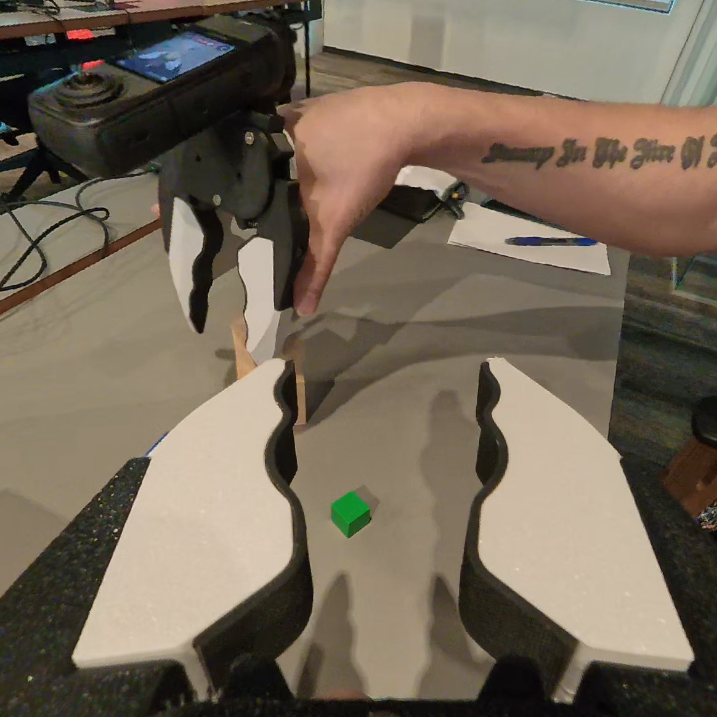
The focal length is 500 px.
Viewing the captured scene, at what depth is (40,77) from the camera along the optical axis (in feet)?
7.630

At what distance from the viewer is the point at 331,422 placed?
42.6 centimetres

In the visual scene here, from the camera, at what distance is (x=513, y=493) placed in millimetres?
80

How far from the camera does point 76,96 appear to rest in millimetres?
206

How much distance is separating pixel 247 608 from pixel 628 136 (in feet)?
1.173

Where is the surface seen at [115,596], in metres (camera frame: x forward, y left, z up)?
(0.067, 0.032, -0.033)

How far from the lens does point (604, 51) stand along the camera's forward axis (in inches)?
172.18

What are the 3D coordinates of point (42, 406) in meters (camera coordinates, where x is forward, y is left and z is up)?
(0.427, 0.257, -0.044)

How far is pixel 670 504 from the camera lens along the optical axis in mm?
76

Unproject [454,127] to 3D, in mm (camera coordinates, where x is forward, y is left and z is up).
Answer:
(301, -58, 132)

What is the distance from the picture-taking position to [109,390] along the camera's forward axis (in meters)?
0.446

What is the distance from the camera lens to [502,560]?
0.068 metres

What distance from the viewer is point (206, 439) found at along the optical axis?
97 mm
